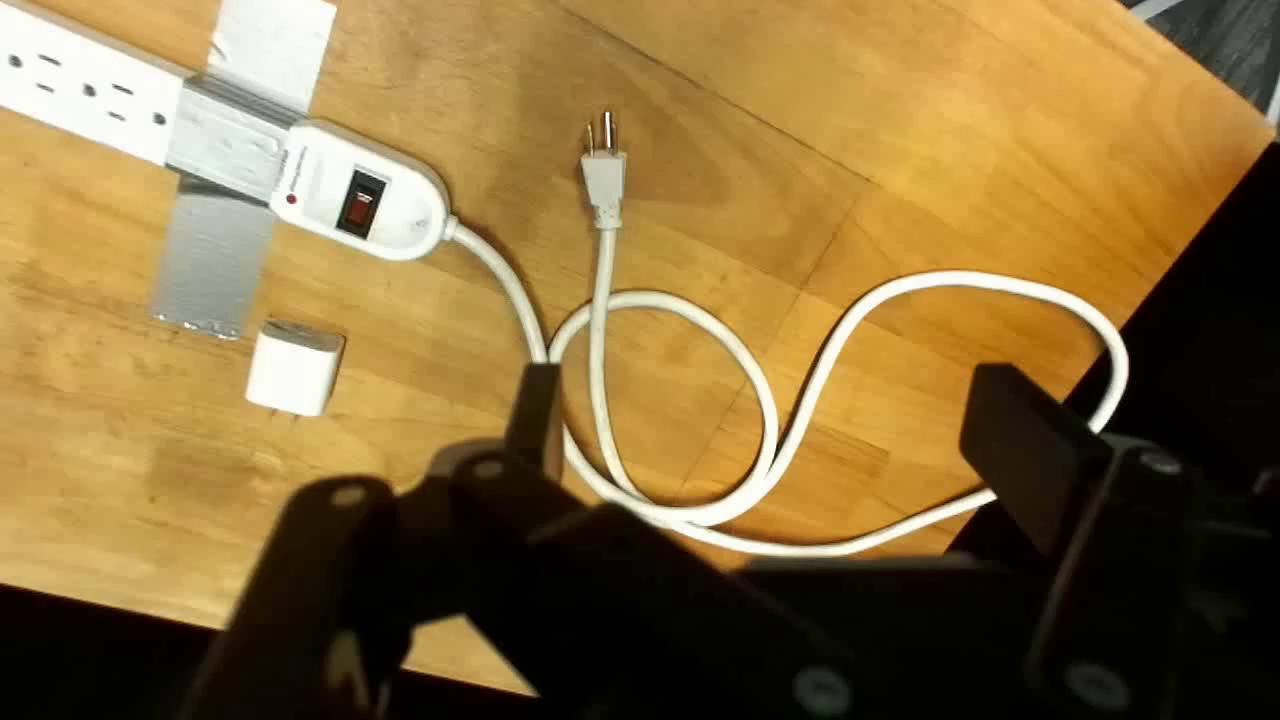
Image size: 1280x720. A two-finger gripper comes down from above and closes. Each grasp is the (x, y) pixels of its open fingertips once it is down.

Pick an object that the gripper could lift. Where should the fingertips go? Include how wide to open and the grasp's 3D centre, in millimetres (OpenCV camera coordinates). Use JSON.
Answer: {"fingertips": [[243, 345], [357, 375]], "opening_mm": 62, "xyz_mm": [-194, -2, 418]}

